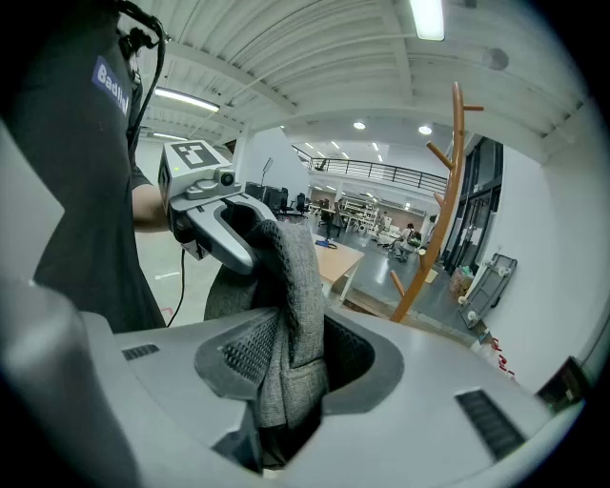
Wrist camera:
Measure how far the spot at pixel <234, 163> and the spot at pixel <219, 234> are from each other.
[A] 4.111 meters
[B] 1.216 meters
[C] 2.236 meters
[A]
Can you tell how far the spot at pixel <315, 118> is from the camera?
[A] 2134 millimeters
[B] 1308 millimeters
[A]
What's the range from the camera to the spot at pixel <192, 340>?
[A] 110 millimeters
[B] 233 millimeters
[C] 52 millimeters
[C]
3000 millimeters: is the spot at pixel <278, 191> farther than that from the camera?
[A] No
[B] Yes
[B]
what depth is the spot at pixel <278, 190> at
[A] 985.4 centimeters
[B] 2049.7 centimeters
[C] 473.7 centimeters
[C]
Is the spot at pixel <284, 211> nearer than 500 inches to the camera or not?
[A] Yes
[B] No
[A]
